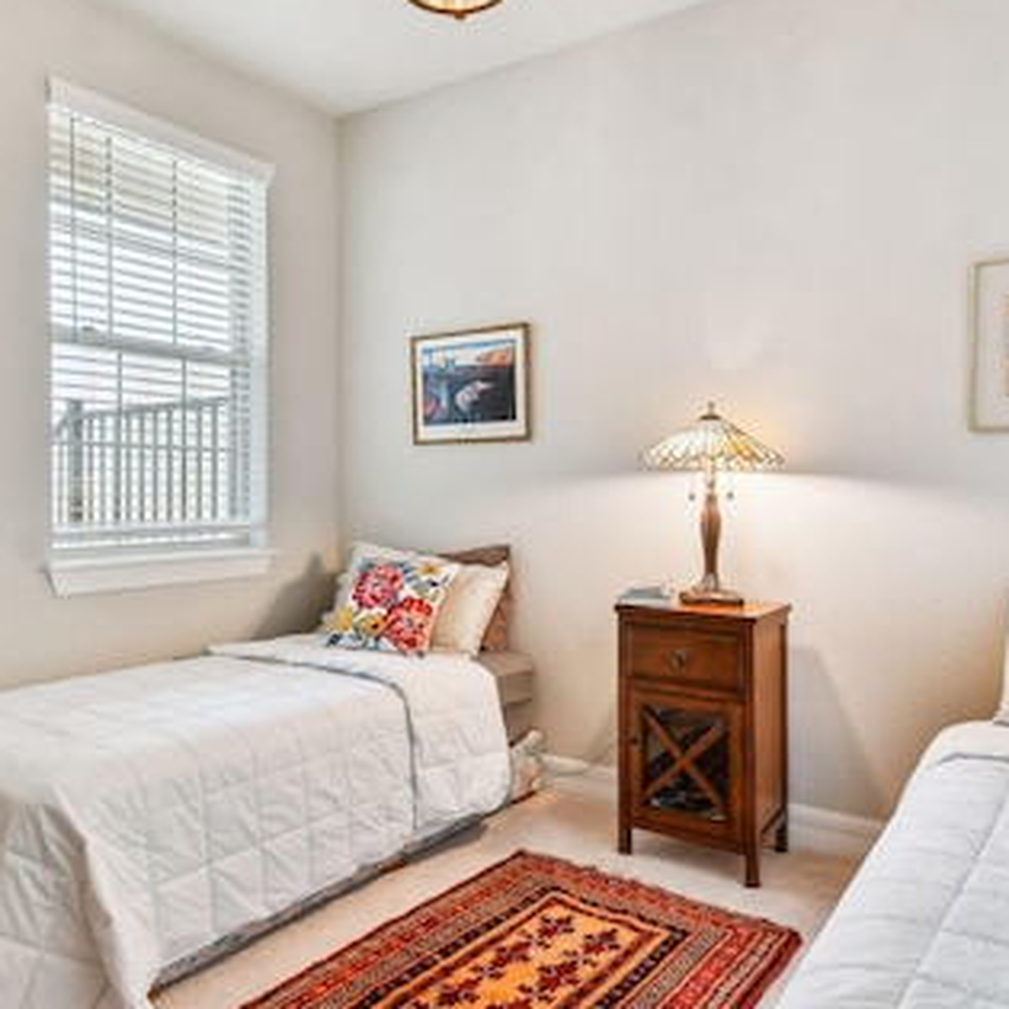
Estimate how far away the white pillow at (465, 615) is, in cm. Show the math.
Opposite edges: (486, 565), (449, 653)
True span ≈ 34.6 cm
Span in pixels = √((486 - 449)² + (653 - 565)²) = 95 px
Focal length ≈ 940 px
Distance = focal length · true span / span in pixels = 940 · 34.6 / 95 = 342.4 cm
